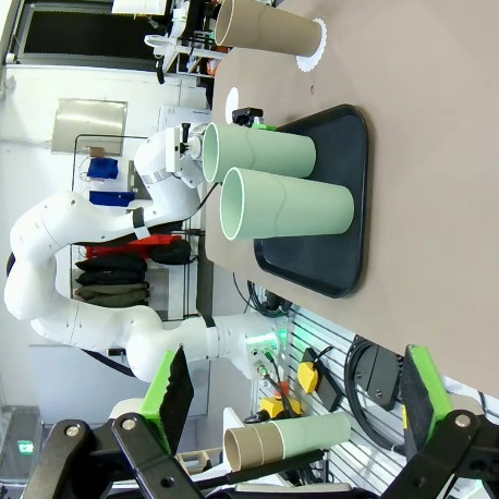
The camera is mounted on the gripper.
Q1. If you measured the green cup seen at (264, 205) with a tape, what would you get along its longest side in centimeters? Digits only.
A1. 17.2

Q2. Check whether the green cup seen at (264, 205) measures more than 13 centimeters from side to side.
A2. no

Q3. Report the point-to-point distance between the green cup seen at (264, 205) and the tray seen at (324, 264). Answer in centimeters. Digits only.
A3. 17.0

